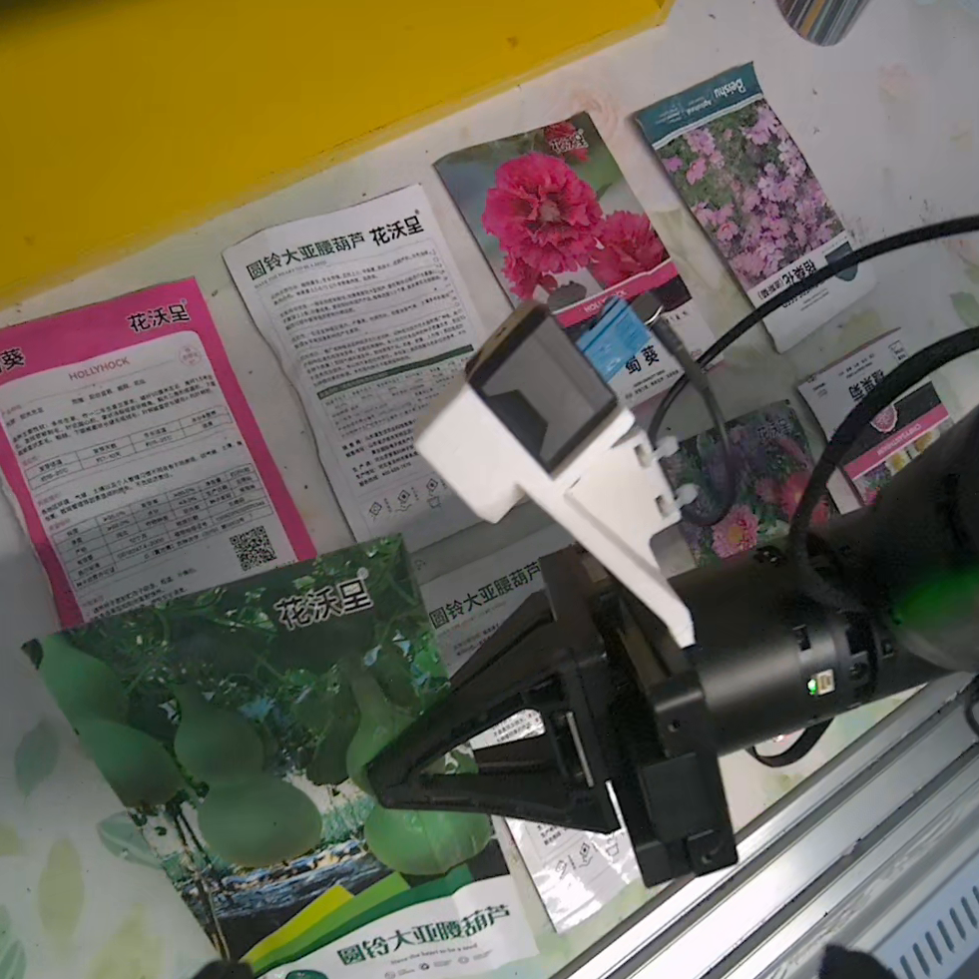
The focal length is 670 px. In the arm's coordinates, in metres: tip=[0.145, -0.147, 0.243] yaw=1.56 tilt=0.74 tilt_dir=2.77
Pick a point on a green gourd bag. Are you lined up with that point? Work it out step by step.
Green gourd bag: at (263, 732)
Going straight down, the gripper lands at: (378, 811)
Offset right in the picture ≈ -0.044 m
Offset up in the picture ≈ 0.033 m
Picture right, in the arm's axes = (cos(yaw), sin(yaw)) = (cos(1.56), sin(1.56)) = (0.011, 1.000)
Picture up, in the arm's axes = (-sin(yaw), cos(yaw)) = (-1.000, 0.011)
Move = offset right × picture right + offset up × picture up = -0.044 × (0.011, 1.000) + 0.033 × (-1.000, 0.011) = (-0.033, -0.044) m
Goal = tip + move = (0.145, -0.147) + (-0.033, -0.044) = (0.112, -0.191) m
Length of the move = √((-0.033)² + (-0.044)²) = 0.055 m
Lined up (within 0.02 m)? 0.055 ≥ 0.02, so no
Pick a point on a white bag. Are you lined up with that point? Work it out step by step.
White bag: at (365, 349)
Going straight down, the gripper lands at: (378, 811)
Offset right in the picture ≈ -0.017 m
Offset up in the picture ≈ 0.216 m
Picture right, in the arm's axes = (cos(yaw), sin(yaw)) = (cos(1.56), sin(1.56)) = (0.011, 1.000)
Picture up, in the arm's axes = (-sin(yaw), cos(yaw)) = (-1.000, 0.011)
Move = offset right × picture right + offset up × picture up = -0.017 × (0.011, 1.000) + 0.216 × (-1.000, 0.011) = (-0.216, -0.015) m
Goal = tip + move = (0.145, -0.147) + (-0.216, -0.015) = (-0.071, -0.162) m
Length of the move = √((-0.216)² + (-0.015)²) = 0.217 m
Lined up (within 0.02 m)? 0.217 ≥ 0.02, so no
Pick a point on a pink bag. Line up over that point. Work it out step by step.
Pink bag: at (129, 442)
Going straight down, the gripper lands at: (378, 811)
Offset right in the picture ≈ -0.119 m
Offset up in the picture ≈ 0.156 m
Picture right, in the arm's axes = (cos(yaw), sin(yaw)) = (cos(1.56), sin(1.56)) = (0.011, 1.000)
Picture up, in the arm's axes = (-sin(yaw), cos(yaw)) = (-1.000, 0.011)
Move = offset right × picture right + offset up × picture up = -0.119 × (0.011, 1.000) + 0.156 × (-1.000, 0.011) = (-0.157, -0.117) m
Goal = tip + move = (0.145, -0.147) + (-0.157, -0.117) = (-0.012, -0.264) m
Length of the move = √((-0.157)² + (-0.117)²) = 0.196 m
Lined up before moving (within 0.02 m)? 0.196 ≥ 0.02, so no
